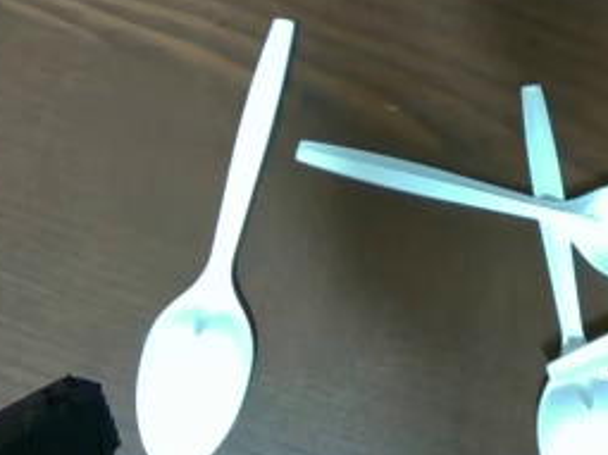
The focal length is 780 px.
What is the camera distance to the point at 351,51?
308 mm

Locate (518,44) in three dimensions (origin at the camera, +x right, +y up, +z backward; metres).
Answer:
(0.087, 0.075, -0.302)

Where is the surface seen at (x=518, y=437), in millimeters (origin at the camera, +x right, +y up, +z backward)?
(77, -75, -275)

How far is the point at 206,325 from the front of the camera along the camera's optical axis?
0.286 metres

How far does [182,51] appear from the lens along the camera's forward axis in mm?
314

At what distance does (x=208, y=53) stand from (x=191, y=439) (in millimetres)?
143

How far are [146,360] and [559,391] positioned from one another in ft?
0.475

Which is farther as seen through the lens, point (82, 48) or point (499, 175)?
point (82, 48)

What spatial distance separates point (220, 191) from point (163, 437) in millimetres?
87

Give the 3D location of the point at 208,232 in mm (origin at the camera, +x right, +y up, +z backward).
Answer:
(-33, -1, -299)

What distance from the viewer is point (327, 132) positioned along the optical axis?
0.303 m

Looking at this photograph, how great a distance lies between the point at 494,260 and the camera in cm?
28.7

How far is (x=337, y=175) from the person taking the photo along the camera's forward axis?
29.9 centimetres

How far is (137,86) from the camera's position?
1.026 feet

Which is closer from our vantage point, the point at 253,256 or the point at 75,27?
the point at 253,256

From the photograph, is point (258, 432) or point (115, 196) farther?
point (115, 196)

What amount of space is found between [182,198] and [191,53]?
0.191ft

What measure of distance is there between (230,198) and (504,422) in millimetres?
129

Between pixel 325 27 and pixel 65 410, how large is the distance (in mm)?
240

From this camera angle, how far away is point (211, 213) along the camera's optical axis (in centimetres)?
30.1

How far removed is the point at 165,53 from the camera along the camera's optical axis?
314 millimetres
